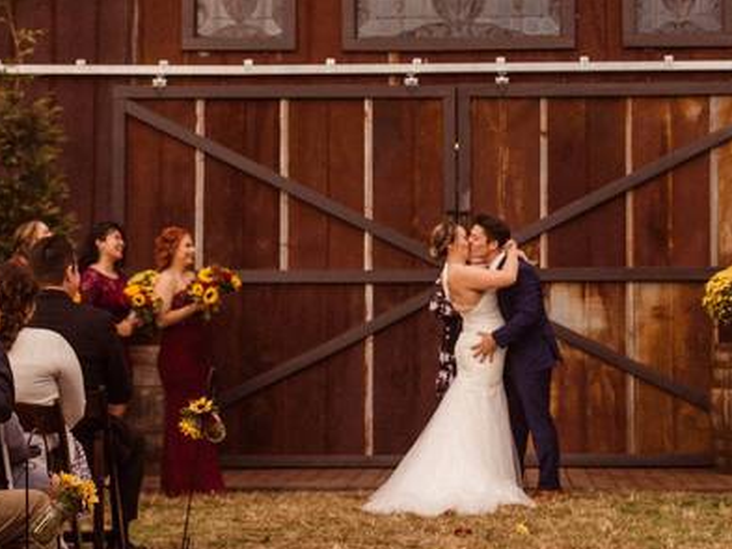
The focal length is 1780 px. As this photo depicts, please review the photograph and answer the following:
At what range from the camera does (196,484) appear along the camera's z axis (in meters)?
11.9

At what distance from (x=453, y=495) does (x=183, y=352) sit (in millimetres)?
2295

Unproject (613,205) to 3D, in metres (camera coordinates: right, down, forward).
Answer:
(1.82, -0.50, 12.98)

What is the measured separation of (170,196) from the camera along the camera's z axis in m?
13.3

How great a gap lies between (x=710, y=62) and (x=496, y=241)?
2.52m

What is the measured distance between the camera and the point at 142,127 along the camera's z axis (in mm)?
13301

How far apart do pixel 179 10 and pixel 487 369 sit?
3.86m

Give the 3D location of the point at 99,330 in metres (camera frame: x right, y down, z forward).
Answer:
(-1.32, 0.28, 9.03)

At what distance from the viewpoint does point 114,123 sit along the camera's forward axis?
13.3 m

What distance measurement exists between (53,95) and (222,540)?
16.0 ft

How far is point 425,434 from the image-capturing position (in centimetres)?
1125

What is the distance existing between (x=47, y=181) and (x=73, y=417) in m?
5.57

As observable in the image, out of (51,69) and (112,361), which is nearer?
(112,361)

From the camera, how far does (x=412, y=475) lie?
35.9 feet

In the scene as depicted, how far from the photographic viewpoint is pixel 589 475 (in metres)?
12.6

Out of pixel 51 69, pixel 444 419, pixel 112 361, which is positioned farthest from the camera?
pixel 51 69

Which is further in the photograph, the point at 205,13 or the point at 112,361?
the point at 205,13

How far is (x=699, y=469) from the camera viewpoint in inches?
503

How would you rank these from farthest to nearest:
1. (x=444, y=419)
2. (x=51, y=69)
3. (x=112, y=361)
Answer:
(x=51, y=69)
(x=444, y=419)
(x=112, y=361)

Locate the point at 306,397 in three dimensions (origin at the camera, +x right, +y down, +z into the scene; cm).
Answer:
(-43, 90, 1318)

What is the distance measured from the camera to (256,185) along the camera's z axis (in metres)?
13.3

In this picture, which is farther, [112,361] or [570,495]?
[570,495]

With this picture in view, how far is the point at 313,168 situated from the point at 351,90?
641mm
